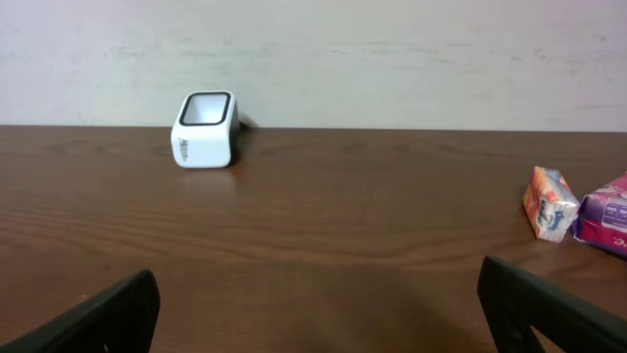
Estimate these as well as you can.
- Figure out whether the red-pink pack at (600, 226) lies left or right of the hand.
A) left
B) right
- B
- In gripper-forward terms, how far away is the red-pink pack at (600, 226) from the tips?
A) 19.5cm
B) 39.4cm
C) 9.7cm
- A
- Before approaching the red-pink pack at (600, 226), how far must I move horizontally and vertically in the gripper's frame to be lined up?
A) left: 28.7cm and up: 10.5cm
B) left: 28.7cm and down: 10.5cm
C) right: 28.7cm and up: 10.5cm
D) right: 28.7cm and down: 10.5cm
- D
